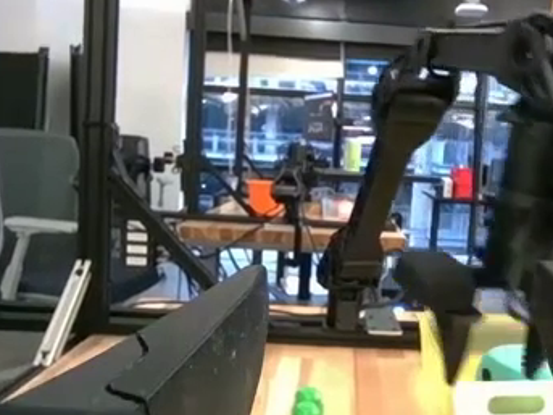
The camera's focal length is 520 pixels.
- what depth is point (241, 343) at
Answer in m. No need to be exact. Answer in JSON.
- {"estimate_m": 0.1}
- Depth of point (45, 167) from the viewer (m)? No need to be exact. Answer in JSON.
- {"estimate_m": 2.3}
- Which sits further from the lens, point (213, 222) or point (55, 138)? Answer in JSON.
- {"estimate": "point (55, 138)"}
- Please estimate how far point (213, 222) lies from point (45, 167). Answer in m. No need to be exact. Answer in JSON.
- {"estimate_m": 0.8}
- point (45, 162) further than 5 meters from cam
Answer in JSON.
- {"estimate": false}
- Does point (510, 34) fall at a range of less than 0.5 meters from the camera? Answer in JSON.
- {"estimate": true}
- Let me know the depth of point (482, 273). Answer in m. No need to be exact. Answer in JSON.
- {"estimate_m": 0.4}
